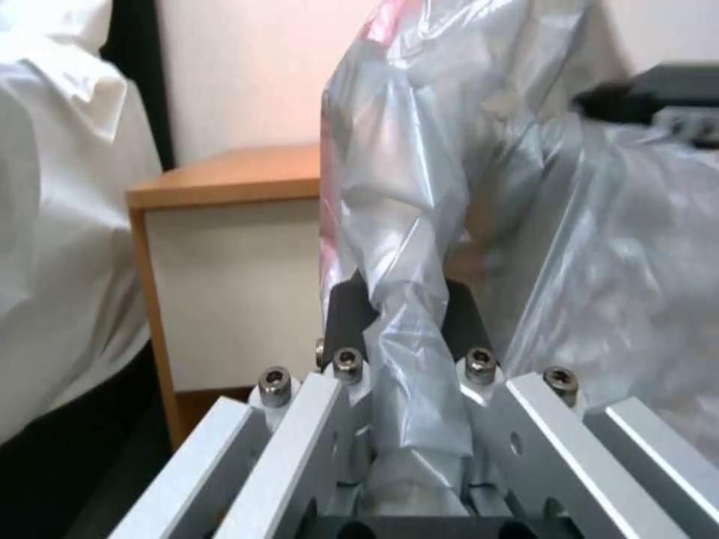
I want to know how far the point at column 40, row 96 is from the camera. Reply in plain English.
347 millimetres from the camera.
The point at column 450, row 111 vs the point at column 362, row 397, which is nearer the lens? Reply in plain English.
The point at column 362, row 397 is the nearer one.
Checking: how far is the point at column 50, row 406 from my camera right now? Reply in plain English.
Around 313 millimetres.
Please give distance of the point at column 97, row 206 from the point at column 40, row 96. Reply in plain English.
That's roughly 88 millimetres.
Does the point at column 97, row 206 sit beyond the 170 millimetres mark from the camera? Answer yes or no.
Yes.
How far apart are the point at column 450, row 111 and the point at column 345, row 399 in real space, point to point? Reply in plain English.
Best guess: 80 millimetres.
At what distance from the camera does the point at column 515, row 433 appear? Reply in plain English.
Maybe 83 millimetres.
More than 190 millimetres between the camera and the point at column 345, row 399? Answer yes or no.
No.
